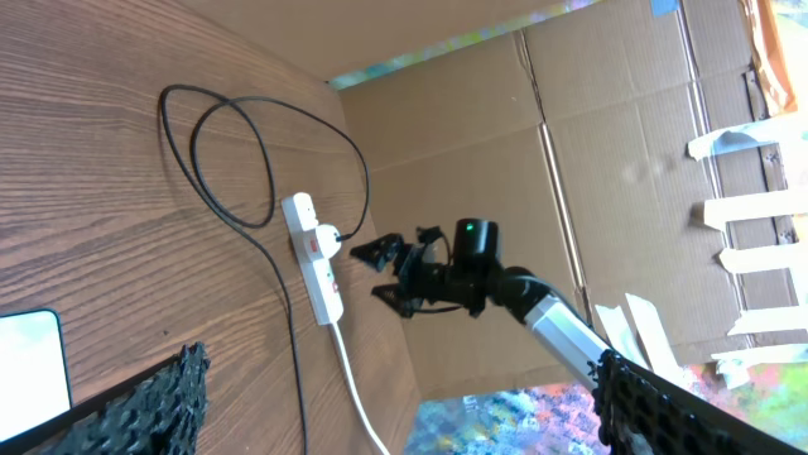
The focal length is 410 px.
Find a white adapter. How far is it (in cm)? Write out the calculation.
Pixel: (316, 235)
Edge pixels: (301, 193), (339, 317)
Apparent size = √((339 - 301)² + (317 - 193)²) = 130 px
True size ≈ 20.2 cm
Depth = focal length · true size / apparent size = 410 · 20.2 / 130 = 63.7 cm
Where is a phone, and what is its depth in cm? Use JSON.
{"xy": [34, 383], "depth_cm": 26.0}
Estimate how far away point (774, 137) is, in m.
0.819
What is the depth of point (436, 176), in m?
0.985
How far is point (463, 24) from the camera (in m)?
0.837
